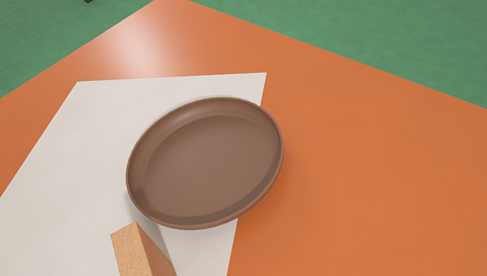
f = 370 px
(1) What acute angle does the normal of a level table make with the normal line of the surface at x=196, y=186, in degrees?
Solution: 0
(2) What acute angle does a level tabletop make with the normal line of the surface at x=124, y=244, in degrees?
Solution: 90
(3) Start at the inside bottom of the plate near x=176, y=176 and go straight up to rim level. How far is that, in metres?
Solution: 0.02
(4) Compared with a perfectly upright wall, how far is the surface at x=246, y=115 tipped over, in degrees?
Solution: 49
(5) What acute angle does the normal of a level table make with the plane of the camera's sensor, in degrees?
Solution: 48
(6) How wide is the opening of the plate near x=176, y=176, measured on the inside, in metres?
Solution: 0.18
